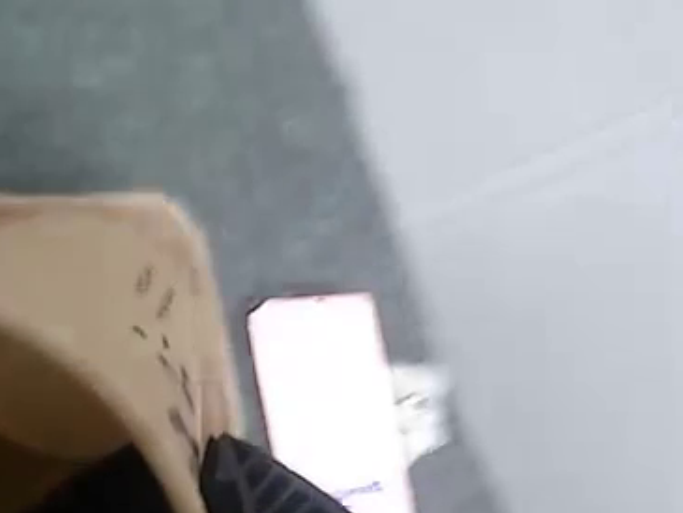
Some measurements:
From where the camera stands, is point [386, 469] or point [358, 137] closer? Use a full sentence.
Comparing point [386, 469] and point [358, 137], the smaller distance from the camera belongs to point [386, 469].
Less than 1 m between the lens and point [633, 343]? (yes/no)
yes
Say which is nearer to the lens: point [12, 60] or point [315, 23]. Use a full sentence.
Of the two, point [12, 60] and point [315, 23], the one nearest the camera is point [12, 60].
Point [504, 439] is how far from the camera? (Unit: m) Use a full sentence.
The estimated depth of point [504, 439] from the camera is 0.582 m.
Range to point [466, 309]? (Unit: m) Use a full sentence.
The camera is separated from point [466, 309] by 0.586 m.
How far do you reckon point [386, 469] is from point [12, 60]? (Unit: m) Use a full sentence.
A string stretched from point [386, 469] to point [12, 60] would measure 0.286 m.
